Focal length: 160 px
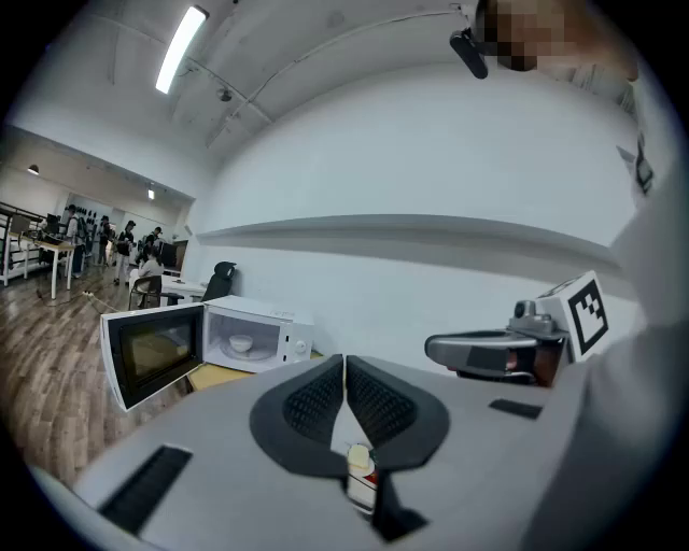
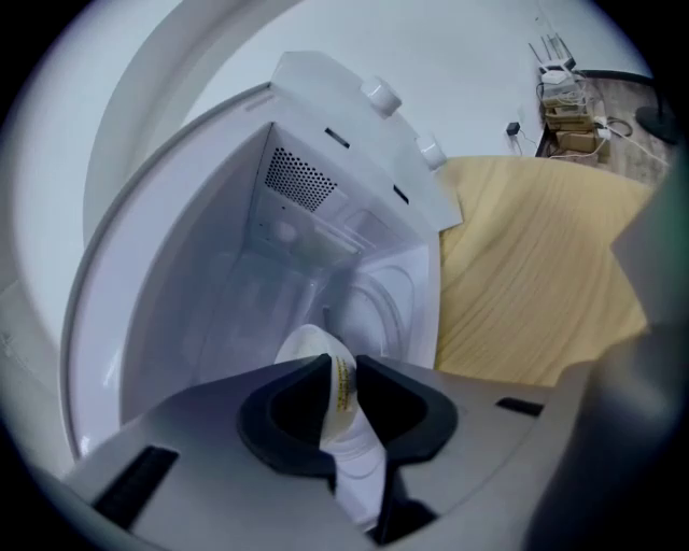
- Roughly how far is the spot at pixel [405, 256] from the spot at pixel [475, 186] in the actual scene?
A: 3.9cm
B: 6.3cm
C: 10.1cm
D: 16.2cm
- D
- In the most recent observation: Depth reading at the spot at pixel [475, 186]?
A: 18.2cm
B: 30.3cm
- A
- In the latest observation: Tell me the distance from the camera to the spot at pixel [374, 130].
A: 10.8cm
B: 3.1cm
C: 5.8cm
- A
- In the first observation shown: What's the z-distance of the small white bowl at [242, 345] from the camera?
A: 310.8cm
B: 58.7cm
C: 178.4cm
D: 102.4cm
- B
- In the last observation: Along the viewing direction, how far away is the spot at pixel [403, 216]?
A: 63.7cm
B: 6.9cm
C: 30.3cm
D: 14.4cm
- D
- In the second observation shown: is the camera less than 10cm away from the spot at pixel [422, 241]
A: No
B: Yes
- A
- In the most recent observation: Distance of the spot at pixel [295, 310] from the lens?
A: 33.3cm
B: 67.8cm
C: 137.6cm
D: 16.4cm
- A
